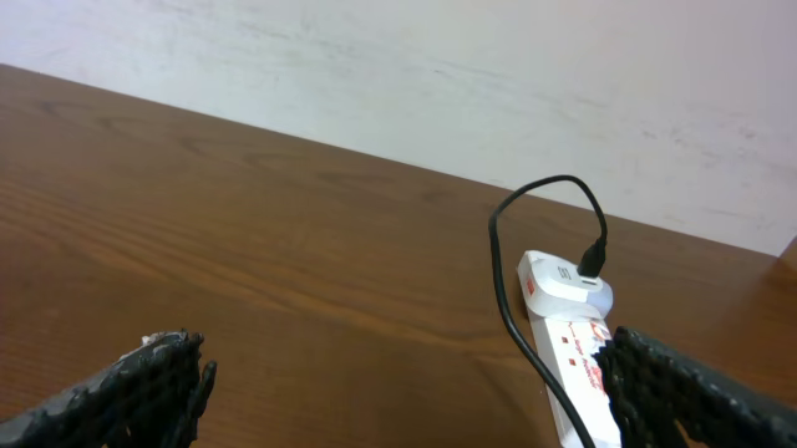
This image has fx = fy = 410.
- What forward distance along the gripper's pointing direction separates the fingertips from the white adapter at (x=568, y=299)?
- The forward offset of the white adapter at (x=568, y=299) from the gripper's fingertips along the tool axis is 19.9 cm.
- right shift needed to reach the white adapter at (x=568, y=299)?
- yes
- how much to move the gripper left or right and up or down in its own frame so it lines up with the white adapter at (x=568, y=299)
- The alignment correction needed for the white adapter at (x=568, y=299) in gripper coordinates is 13.9 cm right and 12.0 cm down.
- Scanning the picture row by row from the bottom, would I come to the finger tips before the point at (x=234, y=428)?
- No.
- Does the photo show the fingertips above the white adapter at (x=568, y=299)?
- No.
